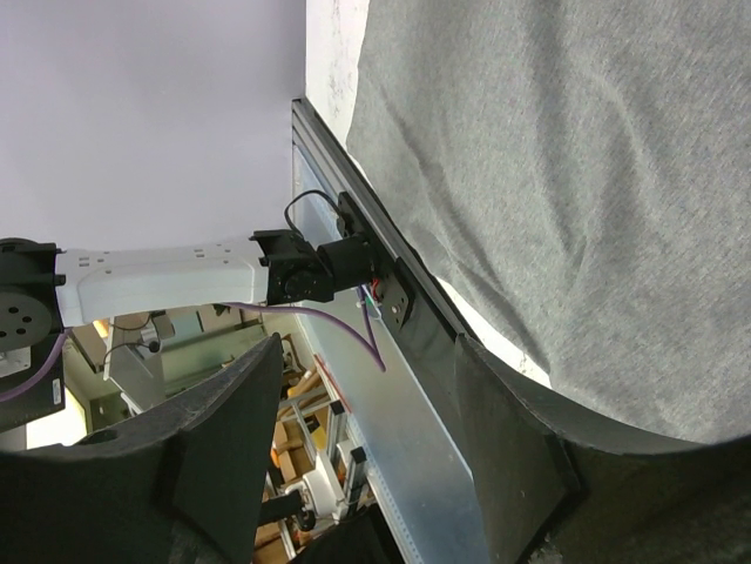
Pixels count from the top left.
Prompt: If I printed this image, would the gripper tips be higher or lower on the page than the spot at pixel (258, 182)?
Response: lower

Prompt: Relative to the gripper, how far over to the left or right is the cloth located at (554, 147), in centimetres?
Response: 11.6 to the right

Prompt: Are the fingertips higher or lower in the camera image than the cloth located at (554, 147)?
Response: lower

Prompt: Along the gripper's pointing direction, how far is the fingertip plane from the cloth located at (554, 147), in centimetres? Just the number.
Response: 16.7

